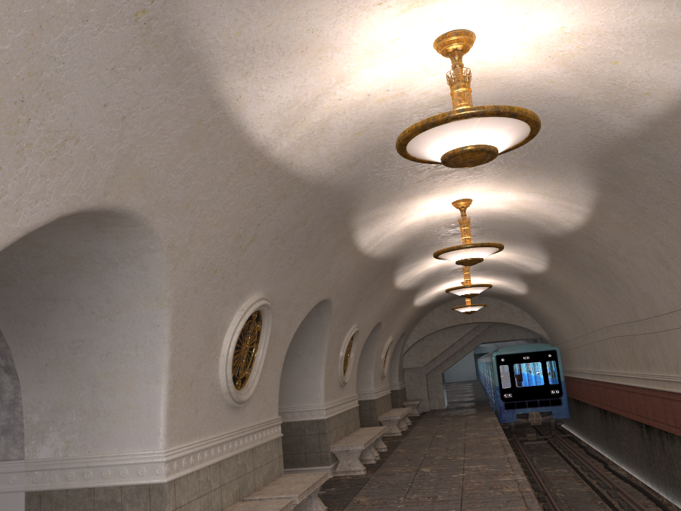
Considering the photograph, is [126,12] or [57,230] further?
[57,230]

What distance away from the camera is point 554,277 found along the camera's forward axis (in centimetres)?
1401

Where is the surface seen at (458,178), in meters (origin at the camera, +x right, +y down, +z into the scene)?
(1.50, -0.98, 8.16)

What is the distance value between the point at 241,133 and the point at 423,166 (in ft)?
10.6

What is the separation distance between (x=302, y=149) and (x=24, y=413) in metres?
3.32

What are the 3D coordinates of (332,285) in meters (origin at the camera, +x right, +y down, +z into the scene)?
(-0.12, 0.45, 9.64)

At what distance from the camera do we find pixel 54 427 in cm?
549

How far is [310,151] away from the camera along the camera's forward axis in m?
5.61

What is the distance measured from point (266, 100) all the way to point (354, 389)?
34.0ft

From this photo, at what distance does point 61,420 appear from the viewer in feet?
18.0

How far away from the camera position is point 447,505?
790 centimetres

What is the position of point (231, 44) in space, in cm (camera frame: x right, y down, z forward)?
(-63, -123, 373)

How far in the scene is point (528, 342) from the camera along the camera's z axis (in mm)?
28905

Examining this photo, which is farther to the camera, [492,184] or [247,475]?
[492,184]

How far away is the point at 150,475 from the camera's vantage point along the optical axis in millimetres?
5250

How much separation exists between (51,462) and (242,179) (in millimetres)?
2902

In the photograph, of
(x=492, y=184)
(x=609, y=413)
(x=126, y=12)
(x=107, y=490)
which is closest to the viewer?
(x=126, y=12)

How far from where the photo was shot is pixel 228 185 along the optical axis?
5023 millimetres

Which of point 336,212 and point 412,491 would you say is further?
point 412,491

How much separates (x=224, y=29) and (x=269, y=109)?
1.05 meters

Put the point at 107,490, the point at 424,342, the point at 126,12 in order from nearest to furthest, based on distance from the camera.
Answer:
1. the point at 126,12
2. the point at 107,490
3. the point at 424,342

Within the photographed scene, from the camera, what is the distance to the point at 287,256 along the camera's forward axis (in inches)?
283

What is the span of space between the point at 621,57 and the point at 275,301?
4.51 meters
